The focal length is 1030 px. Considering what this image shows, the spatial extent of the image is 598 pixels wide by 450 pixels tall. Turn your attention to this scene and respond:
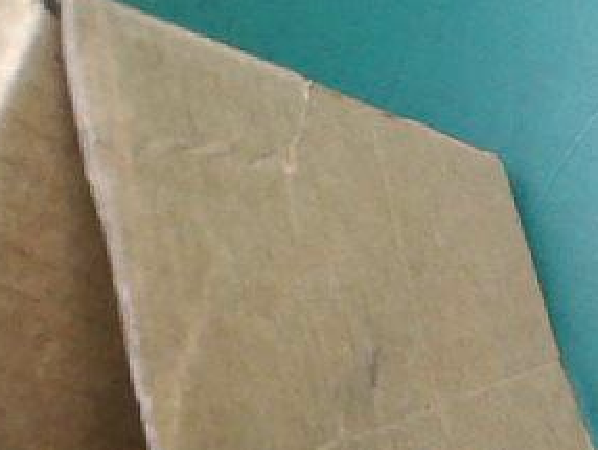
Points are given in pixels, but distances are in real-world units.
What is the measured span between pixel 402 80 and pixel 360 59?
15 millimetres

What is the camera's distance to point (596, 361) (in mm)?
276

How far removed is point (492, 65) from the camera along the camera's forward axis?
0.975 feet

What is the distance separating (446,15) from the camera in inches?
11.99

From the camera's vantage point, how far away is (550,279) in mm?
284

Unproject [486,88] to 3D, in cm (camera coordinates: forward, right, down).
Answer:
(29.7, 5.4, -3.9)

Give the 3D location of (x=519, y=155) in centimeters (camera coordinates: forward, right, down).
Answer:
(29.1, 6.3, -2.0)

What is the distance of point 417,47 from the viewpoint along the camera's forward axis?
30.8cm

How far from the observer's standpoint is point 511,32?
296 mm

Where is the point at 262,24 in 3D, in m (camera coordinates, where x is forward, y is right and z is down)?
(0.331, -0.011, -0.063)

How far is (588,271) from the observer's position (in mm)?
279

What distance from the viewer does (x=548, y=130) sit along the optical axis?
0.288 metres

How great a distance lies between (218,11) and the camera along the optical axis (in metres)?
0.338
